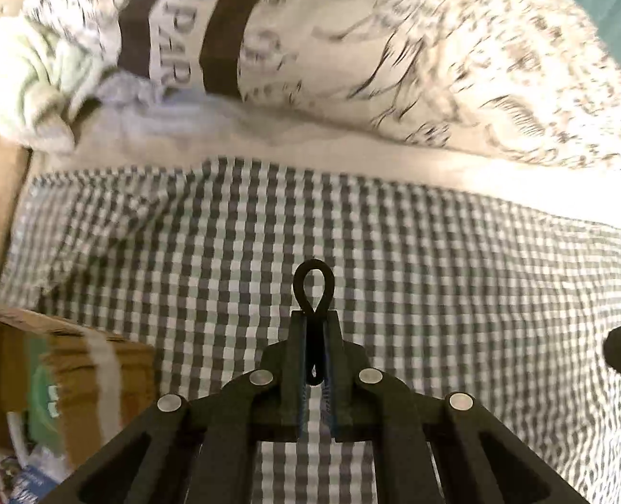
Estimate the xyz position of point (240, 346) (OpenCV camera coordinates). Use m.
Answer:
(-0.059, 0.080, 0.236)

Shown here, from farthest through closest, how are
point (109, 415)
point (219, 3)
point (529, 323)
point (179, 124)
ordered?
1. point (179, 124)
2. point (529, 323)
3. point (219, 3)
4. point (109, 415)

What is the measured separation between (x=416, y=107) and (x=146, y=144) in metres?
0.322

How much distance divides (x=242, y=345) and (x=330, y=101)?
24.4cm

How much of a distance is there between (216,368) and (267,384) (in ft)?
0.576

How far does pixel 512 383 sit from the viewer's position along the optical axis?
0.236m

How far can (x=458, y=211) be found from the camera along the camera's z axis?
1.000 ft

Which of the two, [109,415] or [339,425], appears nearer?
[339,425]

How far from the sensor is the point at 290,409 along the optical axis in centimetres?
7.0

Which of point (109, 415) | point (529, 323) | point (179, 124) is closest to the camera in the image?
point (109, 415)

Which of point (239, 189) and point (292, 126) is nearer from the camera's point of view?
point (239, 189)

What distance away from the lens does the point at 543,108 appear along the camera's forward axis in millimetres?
270

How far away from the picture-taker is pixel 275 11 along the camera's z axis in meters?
0.193

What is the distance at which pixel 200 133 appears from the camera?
325 mm

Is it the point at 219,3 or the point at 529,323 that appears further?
the point at 529,323

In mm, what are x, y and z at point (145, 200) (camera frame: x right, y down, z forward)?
(-173, -53, 270)

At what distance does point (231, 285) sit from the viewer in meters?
0.255

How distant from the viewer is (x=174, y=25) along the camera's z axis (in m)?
0.185

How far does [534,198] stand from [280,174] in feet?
1.175

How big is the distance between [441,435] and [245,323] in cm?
20.4

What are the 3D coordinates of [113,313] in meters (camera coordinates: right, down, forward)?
(-0.187, 0.060, 0.232)

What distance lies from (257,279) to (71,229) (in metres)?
0.226

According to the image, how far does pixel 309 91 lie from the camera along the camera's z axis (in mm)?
255
